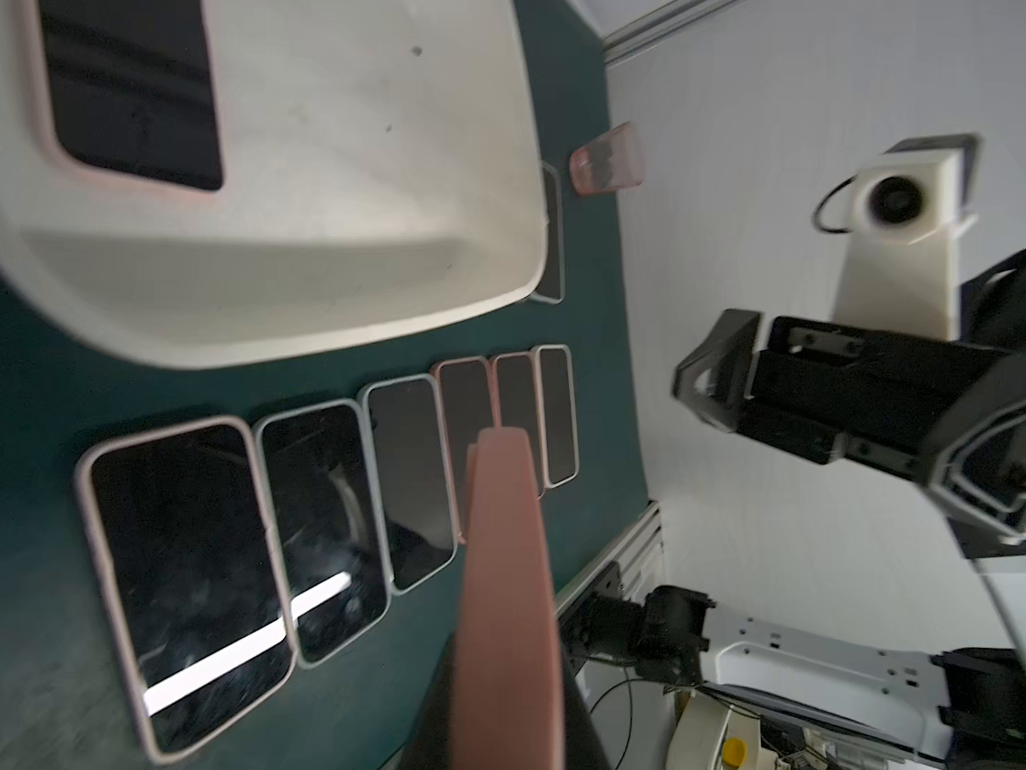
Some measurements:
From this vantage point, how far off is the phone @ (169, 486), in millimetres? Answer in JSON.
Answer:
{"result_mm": 237}
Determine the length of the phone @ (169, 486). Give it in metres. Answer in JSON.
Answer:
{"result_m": 0.156}
